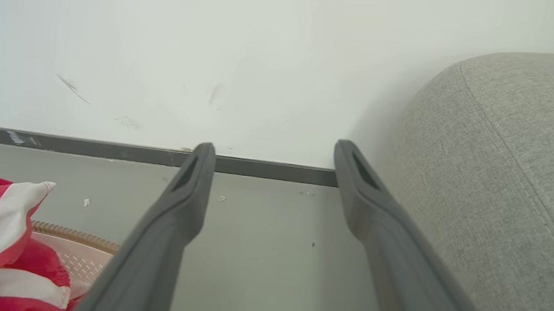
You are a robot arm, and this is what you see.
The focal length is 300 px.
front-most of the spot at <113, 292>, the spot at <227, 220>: spot at <113, 292>
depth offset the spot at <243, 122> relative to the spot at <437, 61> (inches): 5
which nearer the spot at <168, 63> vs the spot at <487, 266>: spot at <487, 266>
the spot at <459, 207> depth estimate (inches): 9
